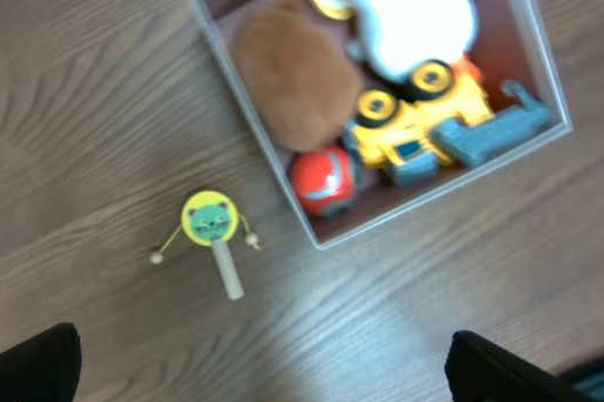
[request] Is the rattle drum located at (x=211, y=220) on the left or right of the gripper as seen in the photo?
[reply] left
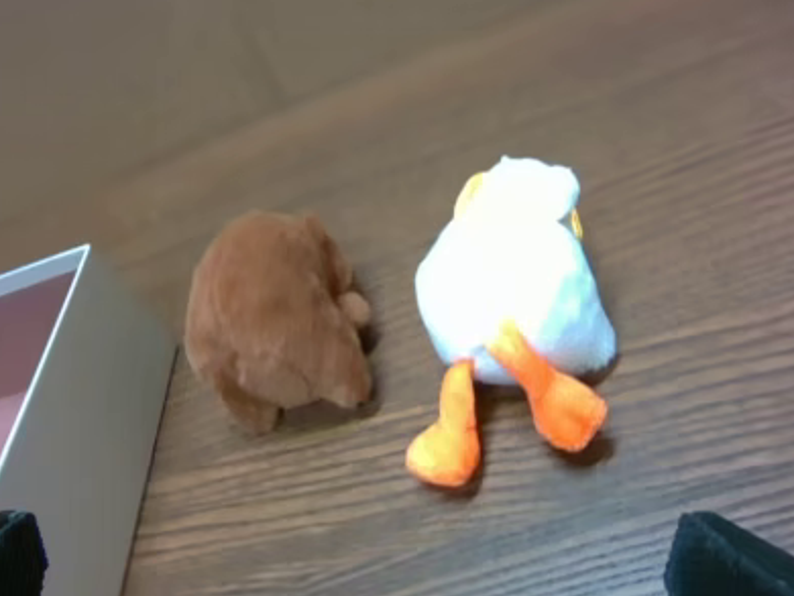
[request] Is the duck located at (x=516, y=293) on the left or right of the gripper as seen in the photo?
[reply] right
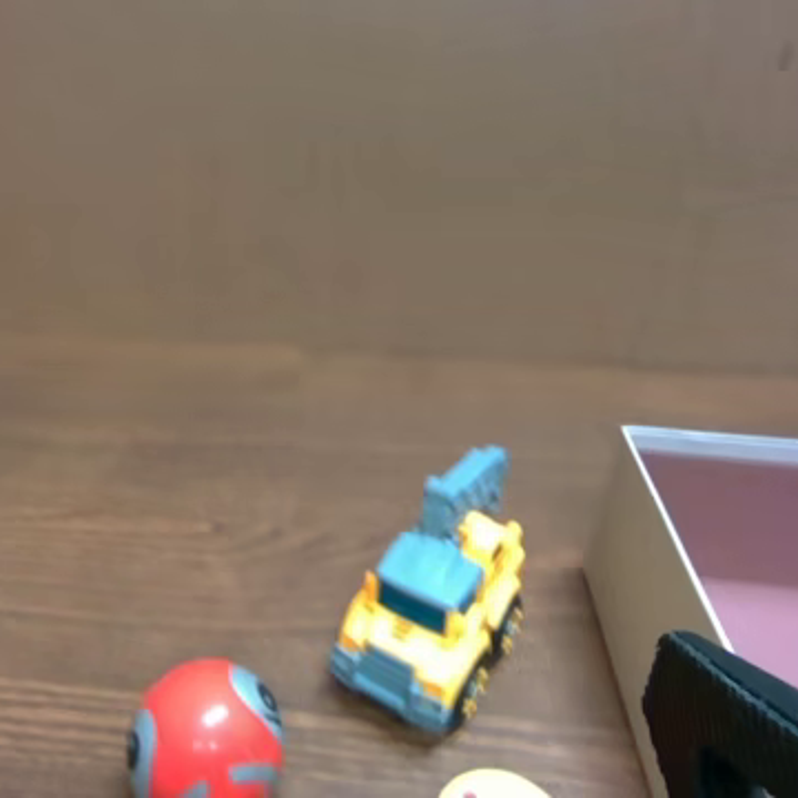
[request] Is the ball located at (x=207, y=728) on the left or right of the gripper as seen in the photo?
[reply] left
